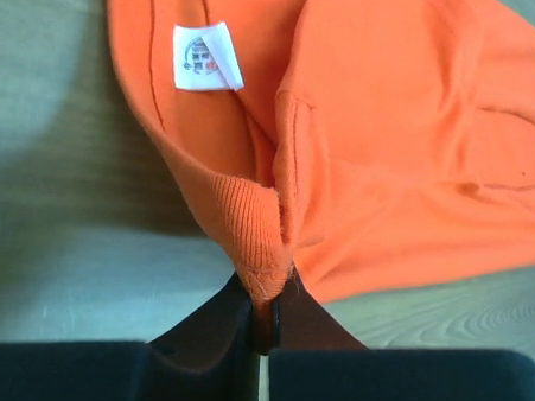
For horizontal centring in the photo, must the fabric located at (392,145) travel left or right? -> Left
Would the small white label turn out too wide for fingers spreading to 4 cm? Yes or no? -> No
In this photo, would you say the small white label is down or up from the fabric located at (392,145)? -> Up
Imagine someone sliding the fabric located at (392,145) over to the small white label. Right or left, in the image? -> Left
